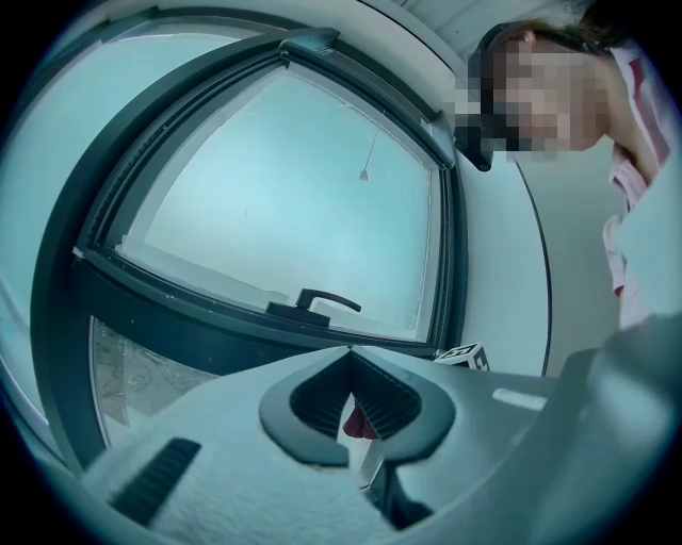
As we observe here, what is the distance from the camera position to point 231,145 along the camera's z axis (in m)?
0.26

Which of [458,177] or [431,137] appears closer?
[431,137]

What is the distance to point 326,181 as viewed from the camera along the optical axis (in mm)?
365

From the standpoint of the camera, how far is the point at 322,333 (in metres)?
0.27

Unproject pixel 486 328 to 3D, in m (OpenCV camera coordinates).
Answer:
(0.433, 0.176, 0.384)

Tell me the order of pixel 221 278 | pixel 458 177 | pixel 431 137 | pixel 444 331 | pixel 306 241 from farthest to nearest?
pixel 458 177 → pixel 431 137 → pixel 444 331 → pixel 306 241 → pixel 221 278

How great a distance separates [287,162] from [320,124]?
197 mm

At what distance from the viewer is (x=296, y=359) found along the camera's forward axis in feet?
0.29

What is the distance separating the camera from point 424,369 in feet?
0.23

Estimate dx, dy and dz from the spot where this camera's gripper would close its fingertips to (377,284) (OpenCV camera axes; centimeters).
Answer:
(7.8, -1.8, 30.5)

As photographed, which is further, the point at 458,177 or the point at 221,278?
the point at 458,177

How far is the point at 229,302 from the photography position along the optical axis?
0.738ft

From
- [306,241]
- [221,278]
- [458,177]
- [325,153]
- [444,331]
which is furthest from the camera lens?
[458,177]

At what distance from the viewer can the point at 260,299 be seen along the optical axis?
0.27m

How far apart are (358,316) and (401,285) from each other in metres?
0.17

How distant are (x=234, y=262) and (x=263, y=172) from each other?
0.657 feet

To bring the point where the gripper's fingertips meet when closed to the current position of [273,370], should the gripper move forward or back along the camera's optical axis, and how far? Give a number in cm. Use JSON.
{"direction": "back", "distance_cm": 3.7}

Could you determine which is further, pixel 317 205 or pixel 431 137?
pixel 431 137

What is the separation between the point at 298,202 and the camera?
12.91 inches

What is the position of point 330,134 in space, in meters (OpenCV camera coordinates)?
(-0.041, -0.398, 0.385)

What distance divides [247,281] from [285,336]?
0.12 metres

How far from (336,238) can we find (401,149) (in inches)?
20.47

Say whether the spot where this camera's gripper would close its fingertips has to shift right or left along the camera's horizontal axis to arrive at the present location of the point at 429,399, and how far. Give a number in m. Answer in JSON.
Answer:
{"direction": "right", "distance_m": 0.026}

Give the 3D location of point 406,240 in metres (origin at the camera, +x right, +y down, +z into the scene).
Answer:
(0.196, -0.099, 0.490)

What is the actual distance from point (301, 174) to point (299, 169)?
12 millimetres

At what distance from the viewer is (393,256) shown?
1.489ft

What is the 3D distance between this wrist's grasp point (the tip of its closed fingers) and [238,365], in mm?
201
